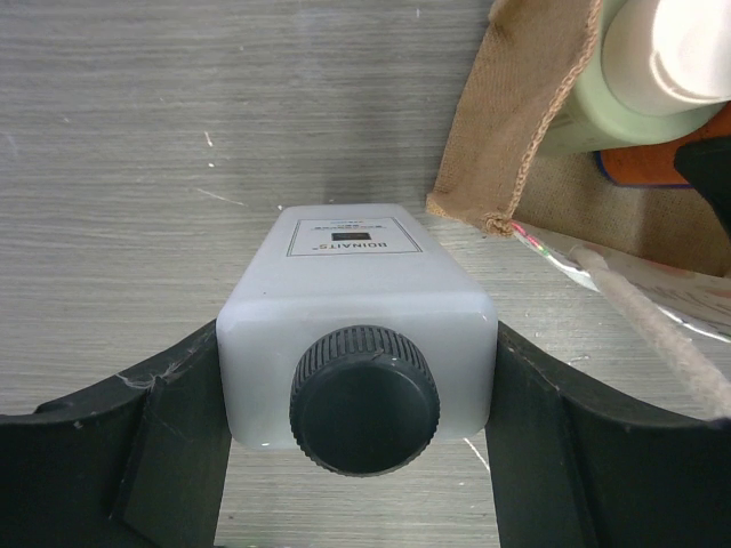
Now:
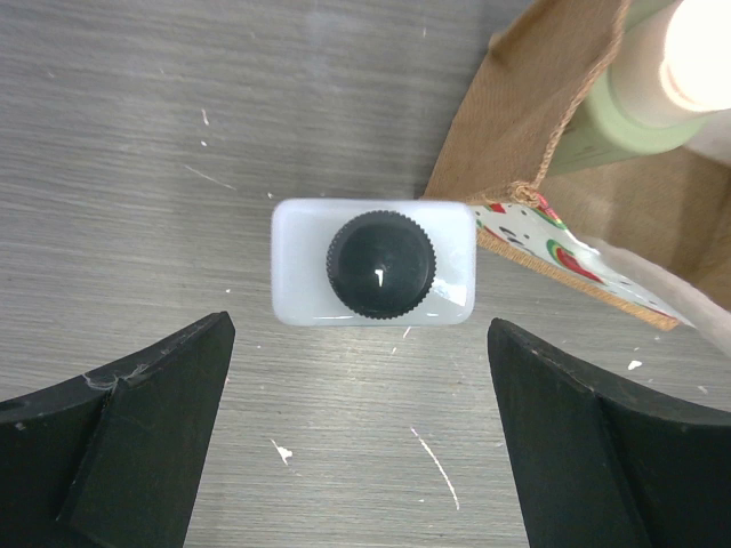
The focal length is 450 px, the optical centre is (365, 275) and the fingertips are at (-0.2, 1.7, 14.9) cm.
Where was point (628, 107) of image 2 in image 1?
[624, 98]
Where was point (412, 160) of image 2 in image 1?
[419, 153]
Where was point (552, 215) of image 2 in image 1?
[532, 242]
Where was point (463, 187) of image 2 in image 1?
[468, 183]
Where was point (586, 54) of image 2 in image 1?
[568, 47]
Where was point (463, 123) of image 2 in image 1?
[467, 109]
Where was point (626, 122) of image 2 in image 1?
[625, 113]
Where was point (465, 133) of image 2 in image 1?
[469, 120]
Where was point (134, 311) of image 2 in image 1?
[173, 328]
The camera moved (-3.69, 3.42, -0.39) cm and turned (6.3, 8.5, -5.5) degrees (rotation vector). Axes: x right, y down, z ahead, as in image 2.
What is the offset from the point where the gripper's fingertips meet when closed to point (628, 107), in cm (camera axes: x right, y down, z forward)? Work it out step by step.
In image 1: (624, 98)
Lens distortion: small
Corrected for the turn = (624, 98) rotated by (-6.3, -8.5, 5.5) degrees = (547, 183)
Shift in x = 547 - 628 = -81 px
Pixels from centre = 547 - 365 = 182 px
Depth = (focal length · move right - pixels from centre · move ahead) / shift = (450 · (-3.69) - 182 · (-0.39)) / (-81) = (-1660.5 - (-70.98)) / (-81) = -1589.52 / (-81) = 19.6 cm
Right of the camera ≈ 11.6 cm
Down from the camera ≈ -7.5 cm
From the fingertips = (right, down, depth) - fingertips = (11.6, -7.5, 19.6) - (-0.2, 1.7, 14.9) = (11.8, -9.2, 4.7) cm
Would closing now pinch that exact spot? no
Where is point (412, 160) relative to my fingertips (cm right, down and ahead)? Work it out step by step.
In image 1: (419, 153)
Lens distortion: small
Corrected for the turn = (419, 153) rotated by (-6.3, -8.5, 5.5) degrees = (360, 208)
Shift in x = 360 - 412 = -52 px
Pixels from centre = 360 - 365 = -5 px
Depth = (focal length · move right - pixels from centre · move ahead) / shift = (450 · (-3.69) - (-5) · (-0.39)) / (-52) = (-1660.5 - 1.95) / (-52) = -1662.45 / (-52) = 32.0 cm
Right of the camera = (x - centre x) · depth / focal length = (412 - 365) · 32.0 / 450 = 3.3 cm
Down from the camera = (y - centre y) · depth / focal length = (160 - 275) · 32.0 / 450 = -8.2 cm
From the fingertips = (right, down, depth) - fingertips = (3.3, -8.2, 32.0) - (-0.2, 1.7, 14.9) = (3.5, -9.9, 17.1) cm
Would closing now pinch that exact spot? no
